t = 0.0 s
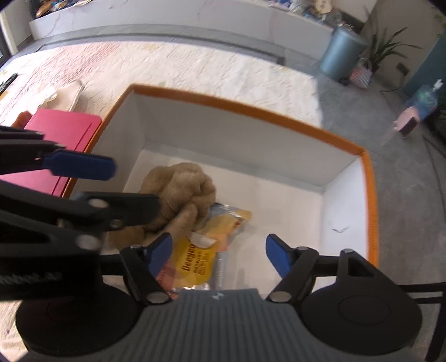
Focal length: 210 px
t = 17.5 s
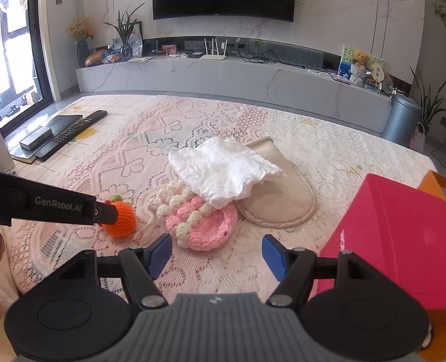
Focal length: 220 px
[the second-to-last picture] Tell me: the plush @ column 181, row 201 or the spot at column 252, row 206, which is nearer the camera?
plush @ column 181, row 201
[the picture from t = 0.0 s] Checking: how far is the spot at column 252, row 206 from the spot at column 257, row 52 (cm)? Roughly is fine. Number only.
133
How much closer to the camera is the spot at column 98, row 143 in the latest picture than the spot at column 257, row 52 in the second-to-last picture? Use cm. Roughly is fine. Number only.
80
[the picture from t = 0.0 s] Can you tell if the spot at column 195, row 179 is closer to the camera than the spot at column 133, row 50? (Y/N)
Y
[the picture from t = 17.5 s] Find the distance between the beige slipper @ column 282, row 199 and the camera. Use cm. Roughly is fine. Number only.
27
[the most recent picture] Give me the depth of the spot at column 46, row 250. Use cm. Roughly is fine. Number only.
20
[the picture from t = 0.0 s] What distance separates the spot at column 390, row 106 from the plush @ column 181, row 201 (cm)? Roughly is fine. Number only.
198
